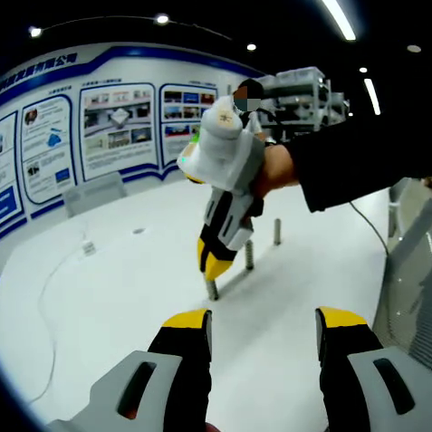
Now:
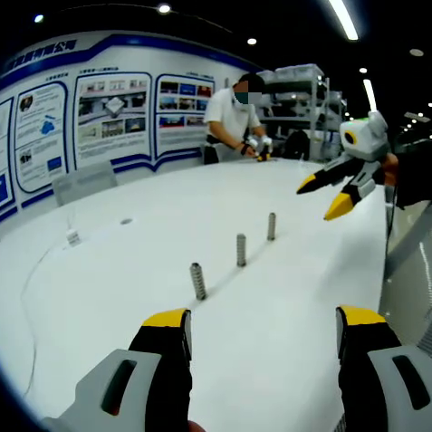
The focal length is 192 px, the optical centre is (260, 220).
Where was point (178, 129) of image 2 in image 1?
[184, 137]
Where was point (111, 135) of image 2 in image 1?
[118, 146]
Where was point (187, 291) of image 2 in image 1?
[200, 291]
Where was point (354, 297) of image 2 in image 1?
[354, 295]
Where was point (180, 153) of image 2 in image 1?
hidden
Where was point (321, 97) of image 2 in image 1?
[323, 99]
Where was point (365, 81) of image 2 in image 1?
[366, 80]
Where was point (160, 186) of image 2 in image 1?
[169, 195]
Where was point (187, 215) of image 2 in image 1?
[198, 223]
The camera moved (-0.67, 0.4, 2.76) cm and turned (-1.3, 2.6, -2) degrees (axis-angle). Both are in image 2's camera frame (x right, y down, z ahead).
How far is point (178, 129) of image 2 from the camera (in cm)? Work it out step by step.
Same point in image 1: (184, 137)
Lens distortion: too large to triangulate
Depth by eye ≈ 209.3 cm
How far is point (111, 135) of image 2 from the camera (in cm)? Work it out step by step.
Same point in image 1: (118, 146)
Lens distortion: too large to triangulate
Depth by eye ≈ 142.6 cm
